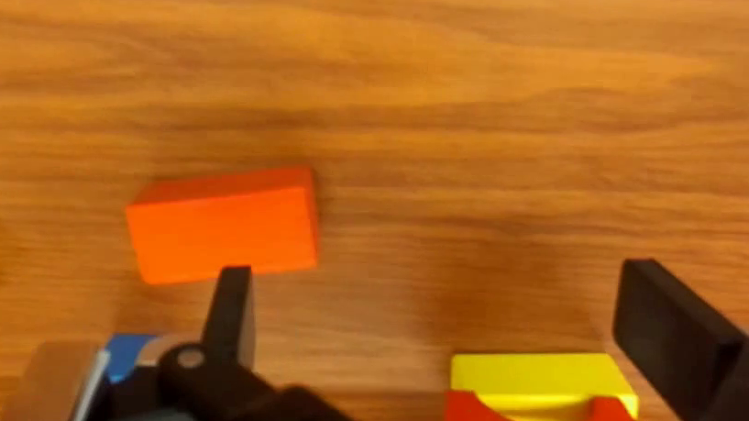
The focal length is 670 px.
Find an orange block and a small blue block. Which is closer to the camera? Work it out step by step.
Orange block: at (220, 222), depth ≈ 22.1 cm
Small blue block: at (126, 343), depth ≈ 26.5 cm
Depths: 22.1 < 26.5
Closer to the camera: orange block
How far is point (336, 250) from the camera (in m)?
0.255
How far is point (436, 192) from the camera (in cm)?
24.6
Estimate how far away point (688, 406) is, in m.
0.132
